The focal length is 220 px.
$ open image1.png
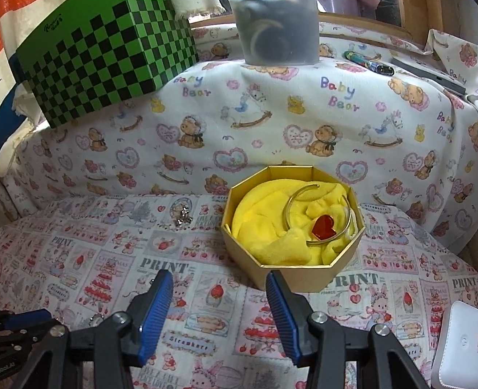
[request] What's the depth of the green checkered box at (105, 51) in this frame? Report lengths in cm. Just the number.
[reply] 13.8
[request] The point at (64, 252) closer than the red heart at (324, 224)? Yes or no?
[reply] no
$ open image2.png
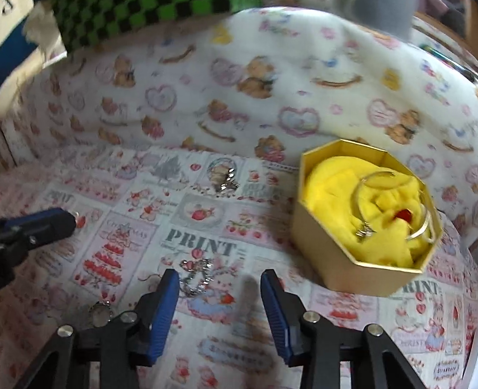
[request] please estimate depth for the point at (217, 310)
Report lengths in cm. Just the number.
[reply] 12.0
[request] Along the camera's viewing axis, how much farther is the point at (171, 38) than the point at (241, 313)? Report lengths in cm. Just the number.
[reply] 2.6
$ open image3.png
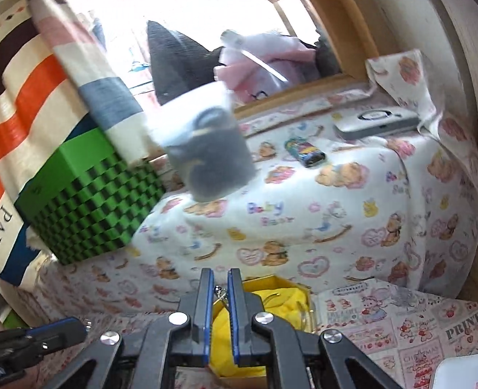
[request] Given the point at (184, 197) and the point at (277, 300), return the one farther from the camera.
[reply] point at (184, 197)
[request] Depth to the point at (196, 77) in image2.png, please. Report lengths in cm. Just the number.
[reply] 17.1
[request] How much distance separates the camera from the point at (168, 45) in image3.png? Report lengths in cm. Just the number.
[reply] 52.2
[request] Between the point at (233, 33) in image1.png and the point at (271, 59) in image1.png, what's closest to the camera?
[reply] point at (271, 59) in image1.png
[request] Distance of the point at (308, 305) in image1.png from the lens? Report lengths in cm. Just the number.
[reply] 8.4
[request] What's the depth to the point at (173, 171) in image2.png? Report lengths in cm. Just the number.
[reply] 20.8
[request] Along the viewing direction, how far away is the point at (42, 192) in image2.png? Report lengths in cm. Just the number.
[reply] 19.4
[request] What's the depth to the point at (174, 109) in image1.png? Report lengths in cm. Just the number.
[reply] 19.9
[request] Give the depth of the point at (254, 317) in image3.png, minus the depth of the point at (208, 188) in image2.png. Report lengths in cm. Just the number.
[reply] -11.7
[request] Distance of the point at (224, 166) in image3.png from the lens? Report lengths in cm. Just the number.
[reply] 20.8
